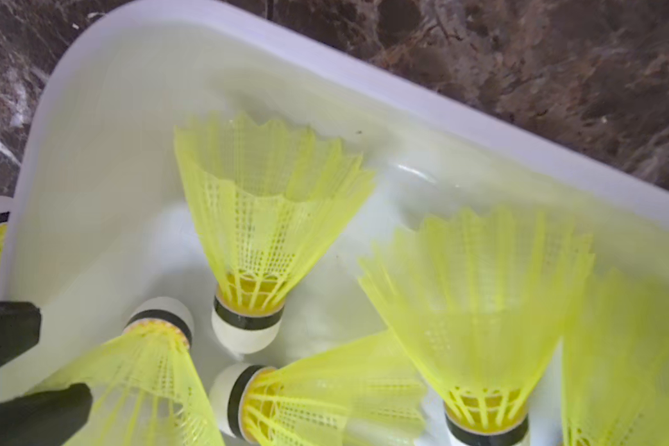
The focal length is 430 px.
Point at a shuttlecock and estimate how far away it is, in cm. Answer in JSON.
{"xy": [298, 198], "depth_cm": 14.0}
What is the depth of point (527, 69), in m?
0.14
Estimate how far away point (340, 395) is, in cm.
13.6
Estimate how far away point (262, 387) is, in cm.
14.4
